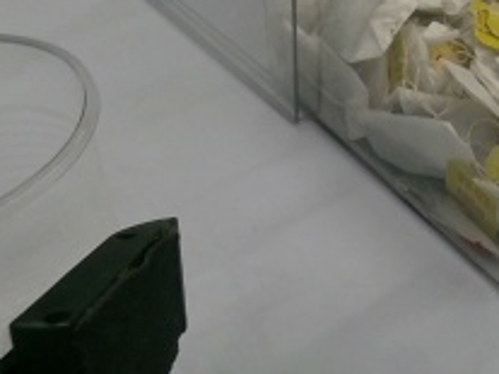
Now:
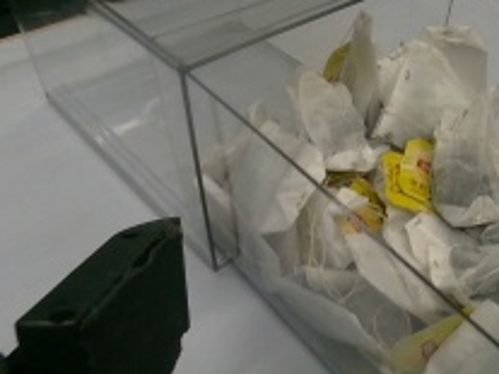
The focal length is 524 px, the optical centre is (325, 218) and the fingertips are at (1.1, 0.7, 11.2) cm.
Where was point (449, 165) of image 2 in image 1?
out of view
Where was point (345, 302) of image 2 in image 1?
[440, 118]
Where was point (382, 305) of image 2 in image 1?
[476, 121]
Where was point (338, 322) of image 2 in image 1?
[431, 138]
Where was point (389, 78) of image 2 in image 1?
out of view
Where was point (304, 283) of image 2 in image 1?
[396, 107]
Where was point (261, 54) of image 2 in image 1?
out of view
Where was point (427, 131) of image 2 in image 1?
out of view
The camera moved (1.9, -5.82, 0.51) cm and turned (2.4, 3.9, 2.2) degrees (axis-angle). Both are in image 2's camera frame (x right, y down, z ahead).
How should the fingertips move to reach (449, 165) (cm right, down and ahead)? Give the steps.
In image 1: out of view, so can't triangulate
Depth by eye ≈ 21.0 cm
Right of the camera = (x − centre x) × depth ÷ focal length = (449 − 325) × 21.0 ÷ 524 = 5.0 cm
Down from the camera = (y − centre y) × depth ÷ focal length = (165 − 218) × 21.0 ÷ 524 = -2.1 cm
Offset = (right, down, depth) − fingertips = (5.0, -2.1, 21.0) − (1.1, 0.7, 11.2) = (3.9, -2.8, 9.8) cm
Would the fingertips close on that exact spot? no
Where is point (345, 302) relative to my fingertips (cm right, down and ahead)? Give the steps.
In image 1: (440, 118)
Lens distortion: small
Without the rotation = (440, 118) rotated by (-2.4, -3.9, -2.2) degrees = (399, 138)
Shift in y = 138 − 302 = -164 px
Pixels from centre = 138 − 218 = -80 px
Depth = (focal length × move down − pixels from centre × move ahead) ÷ shift = (524 × (-5.82) − (-80) × 0.51) ÷ (-164) = (-3049.68 − (-40.8)) ÷ (-164) = -3008.88 ÷ (-164) = 18.3 cm
Right of the camera = (x − centre x) × depth ÷ focal length = (345 − 325) × 18.3 ÷ 524 = 0.7 cm
Down from the camera = (y − centre y) × depth ÷ focal length = (302 − 218) × 18.3 ÷ 524 = 2.9 cm
Offset = (right, down, depth) − fingertips = (0.7, 2.9, 18.3) − (1.1, 0.7, 11.2) = (-0.4, 2.2, 7.1) cm
Would the fingertips close on that exact spot? no
